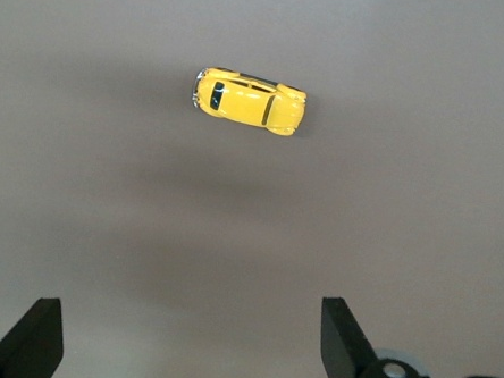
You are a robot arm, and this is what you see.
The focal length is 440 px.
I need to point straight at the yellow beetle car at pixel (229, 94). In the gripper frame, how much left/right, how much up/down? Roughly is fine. right by 2cm and up by 8cm
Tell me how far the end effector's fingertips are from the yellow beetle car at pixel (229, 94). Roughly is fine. 27cm
